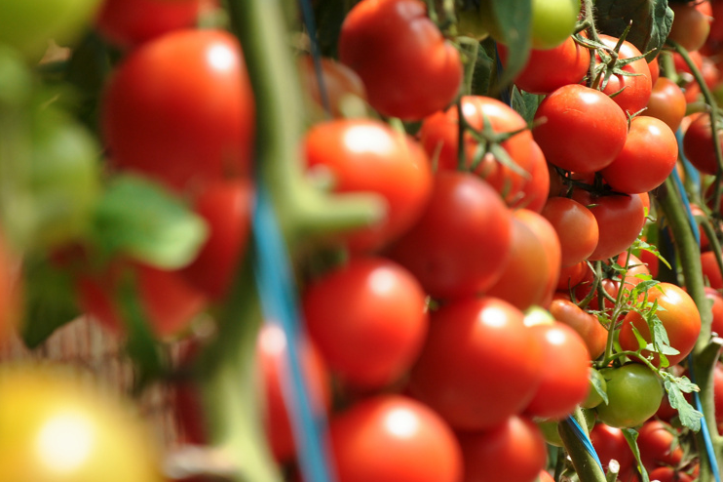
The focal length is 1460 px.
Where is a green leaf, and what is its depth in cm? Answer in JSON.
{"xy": [146, 223], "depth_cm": 52.8}
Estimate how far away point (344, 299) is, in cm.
59.1
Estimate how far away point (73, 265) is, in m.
0.58
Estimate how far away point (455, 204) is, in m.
0.69
